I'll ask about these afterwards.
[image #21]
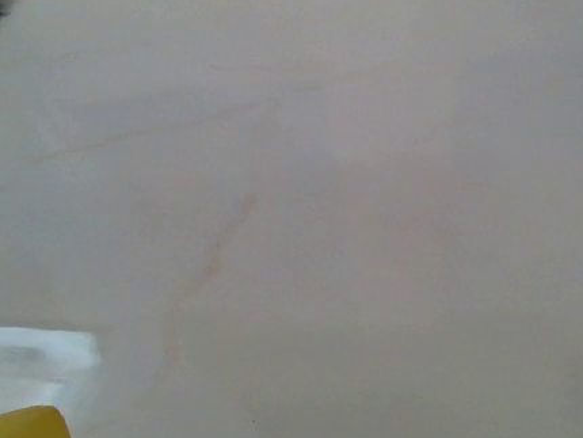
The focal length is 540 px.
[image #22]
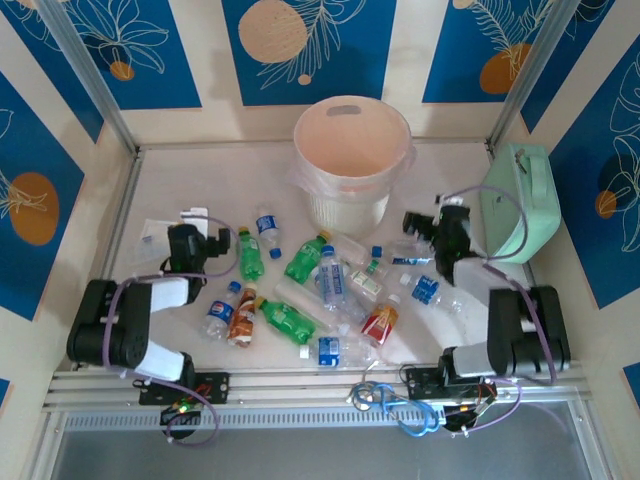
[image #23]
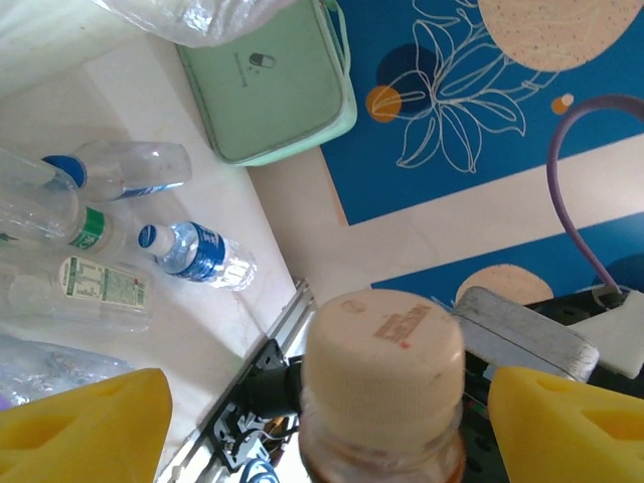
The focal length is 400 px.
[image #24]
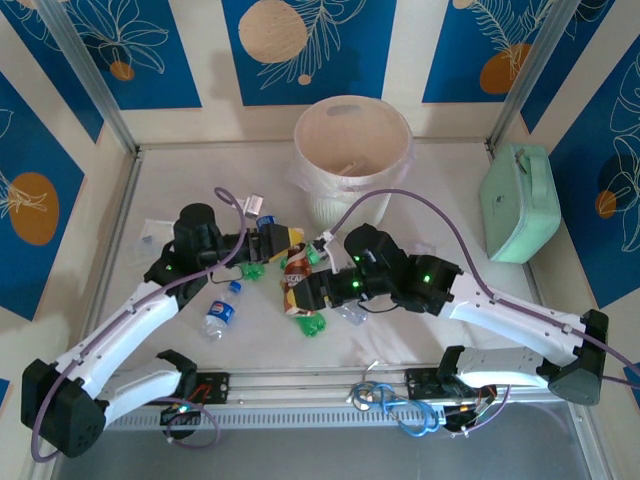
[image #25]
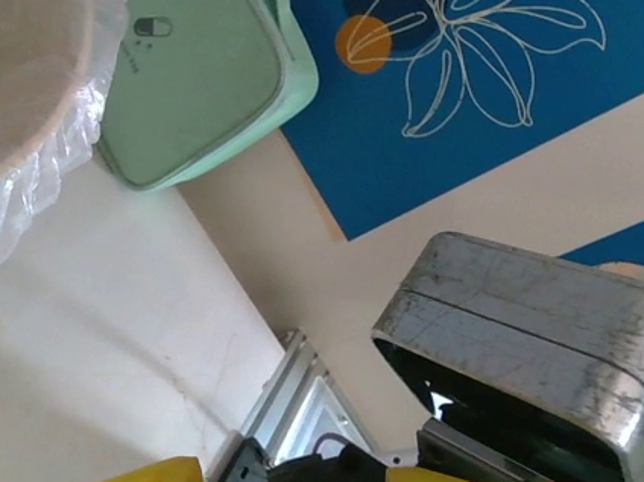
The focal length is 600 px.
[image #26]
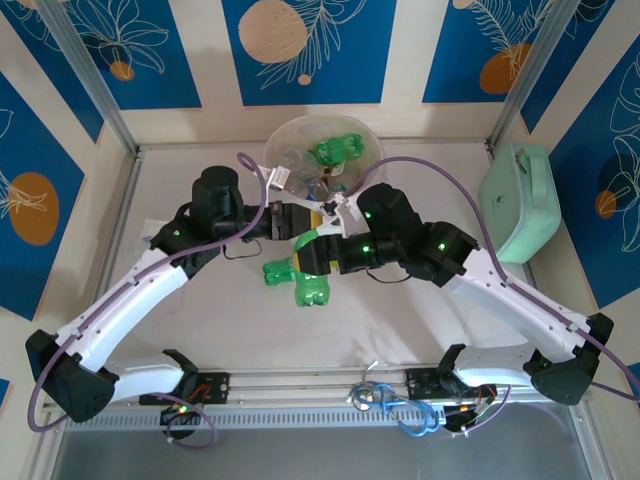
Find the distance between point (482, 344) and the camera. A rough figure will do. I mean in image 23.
Close to 12cm.
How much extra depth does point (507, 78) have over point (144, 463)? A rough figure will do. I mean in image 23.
About 55cm.
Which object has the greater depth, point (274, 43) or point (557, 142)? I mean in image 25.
point (557, 142)
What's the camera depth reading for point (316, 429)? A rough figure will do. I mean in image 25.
Approximately 73cm.
